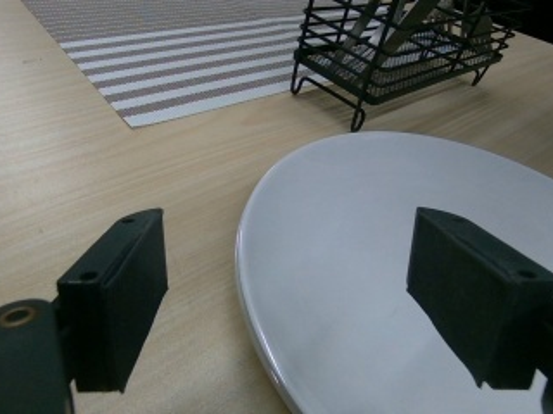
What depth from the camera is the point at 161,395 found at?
125 millimetres

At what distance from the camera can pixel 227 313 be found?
152mm

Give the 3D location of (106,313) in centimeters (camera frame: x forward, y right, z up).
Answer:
(6.4, -3.0, -1.9)

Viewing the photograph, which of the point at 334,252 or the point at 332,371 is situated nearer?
the point at 332,371

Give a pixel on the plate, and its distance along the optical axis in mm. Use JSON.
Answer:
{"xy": [353, 252], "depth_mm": 183}

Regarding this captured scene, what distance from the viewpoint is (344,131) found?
0.274 meters

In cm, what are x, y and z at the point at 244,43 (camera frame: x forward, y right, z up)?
(36.6, -3.2, 16.1)

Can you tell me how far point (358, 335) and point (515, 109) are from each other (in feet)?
1.000

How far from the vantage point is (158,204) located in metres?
0.190

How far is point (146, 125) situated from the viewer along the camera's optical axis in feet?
0.790

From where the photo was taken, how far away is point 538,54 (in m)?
0.491

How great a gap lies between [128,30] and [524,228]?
1.188 ft

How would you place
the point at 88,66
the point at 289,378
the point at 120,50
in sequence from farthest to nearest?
the point at 120,50 > the point at 88,66 > the point at 289,378

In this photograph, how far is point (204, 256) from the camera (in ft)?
0.564

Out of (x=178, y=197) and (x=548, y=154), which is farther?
(x=548, y=154)

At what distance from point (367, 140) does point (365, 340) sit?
0.392 feet

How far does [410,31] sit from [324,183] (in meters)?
0.123

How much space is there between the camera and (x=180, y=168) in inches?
8.46
